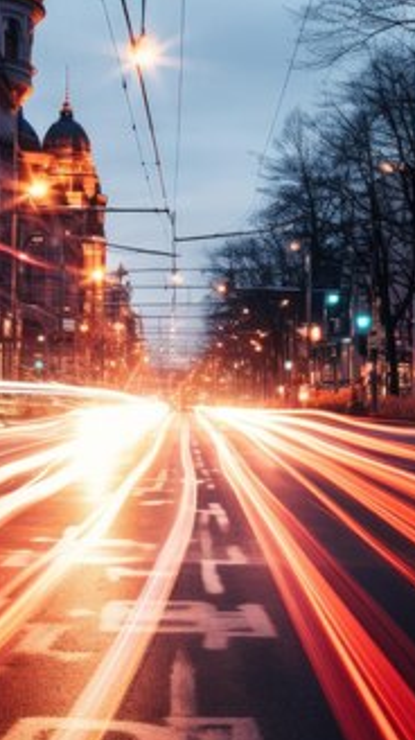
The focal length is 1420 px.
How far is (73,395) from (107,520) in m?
58.5

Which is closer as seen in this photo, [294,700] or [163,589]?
[294,700]

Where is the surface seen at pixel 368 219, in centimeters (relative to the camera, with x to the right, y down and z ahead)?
(548, -511, 4834)

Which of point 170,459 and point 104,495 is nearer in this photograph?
point 104,495

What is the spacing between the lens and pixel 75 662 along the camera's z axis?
6694mm

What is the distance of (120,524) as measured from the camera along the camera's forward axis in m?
13.1

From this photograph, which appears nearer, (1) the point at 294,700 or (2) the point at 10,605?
(1) the point at 294,700

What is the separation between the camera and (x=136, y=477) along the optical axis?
19.7 metres

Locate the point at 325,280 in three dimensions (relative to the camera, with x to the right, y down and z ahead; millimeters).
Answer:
(6065, -4573, 72896)

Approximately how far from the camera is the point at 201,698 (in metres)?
6.02

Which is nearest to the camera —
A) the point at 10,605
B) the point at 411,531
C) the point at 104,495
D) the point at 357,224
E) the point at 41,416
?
the point at 10,605

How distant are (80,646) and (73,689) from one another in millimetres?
954

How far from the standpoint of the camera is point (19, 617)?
784cm

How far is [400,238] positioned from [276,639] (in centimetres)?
4215

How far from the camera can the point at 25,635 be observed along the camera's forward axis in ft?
24.1

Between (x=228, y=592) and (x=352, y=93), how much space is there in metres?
28.6

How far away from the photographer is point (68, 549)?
10954mm

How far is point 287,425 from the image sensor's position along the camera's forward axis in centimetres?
4503

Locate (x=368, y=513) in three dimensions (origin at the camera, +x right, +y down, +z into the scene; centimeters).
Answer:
(163, 145, 1452)

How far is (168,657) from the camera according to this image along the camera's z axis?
6.86 meters

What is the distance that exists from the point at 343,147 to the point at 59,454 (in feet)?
62.9

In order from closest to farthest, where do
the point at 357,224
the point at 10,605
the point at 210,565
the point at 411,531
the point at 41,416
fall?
the point at 10,605 < the point at 210,565 < the point at 411,531 < the point at 357,224 < the point at 41,416

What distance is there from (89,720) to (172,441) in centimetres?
2725
